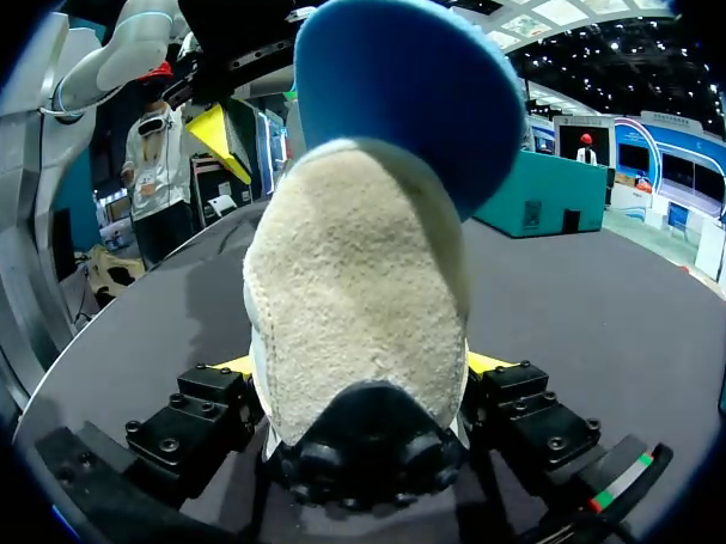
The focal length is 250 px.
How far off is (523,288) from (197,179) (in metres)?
2.181

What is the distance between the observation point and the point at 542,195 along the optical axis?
32.3 centimetres

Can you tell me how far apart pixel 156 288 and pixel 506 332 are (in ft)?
1.360

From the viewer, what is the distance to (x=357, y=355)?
0.056 m

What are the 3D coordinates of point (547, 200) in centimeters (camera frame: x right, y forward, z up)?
(30.7, 32.7, 11.6)

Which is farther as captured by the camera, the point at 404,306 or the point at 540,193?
the point at 540,193

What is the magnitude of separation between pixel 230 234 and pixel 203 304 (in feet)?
0.985

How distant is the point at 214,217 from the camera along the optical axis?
173.4cm

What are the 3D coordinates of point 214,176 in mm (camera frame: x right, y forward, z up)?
(-1317, 1855, 839)

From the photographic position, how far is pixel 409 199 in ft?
0.185

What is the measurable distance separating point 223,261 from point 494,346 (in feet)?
1.193

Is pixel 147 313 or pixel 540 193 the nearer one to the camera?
pixel 147 313

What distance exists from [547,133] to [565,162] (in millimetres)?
8100

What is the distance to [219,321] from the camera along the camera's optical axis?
20.4 cm

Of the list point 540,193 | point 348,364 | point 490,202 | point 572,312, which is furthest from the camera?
point 490,202

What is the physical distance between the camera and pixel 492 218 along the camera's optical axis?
40.4cm

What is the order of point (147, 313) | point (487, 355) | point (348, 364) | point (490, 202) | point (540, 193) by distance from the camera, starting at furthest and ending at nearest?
1. point (490, 202)
2. point (540, 193)
3. point (147, 313)
4. point (487, 355)
5. point (348, 364)

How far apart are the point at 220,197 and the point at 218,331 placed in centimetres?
215.6

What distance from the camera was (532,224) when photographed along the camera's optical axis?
1.122 feet

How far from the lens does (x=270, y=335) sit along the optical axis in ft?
0.189

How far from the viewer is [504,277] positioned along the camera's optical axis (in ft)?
0.799

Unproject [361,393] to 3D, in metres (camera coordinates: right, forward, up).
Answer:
(0.000, 0.052, -0.027)

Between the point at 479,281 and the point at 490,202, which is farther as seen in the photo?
the point at 490,202
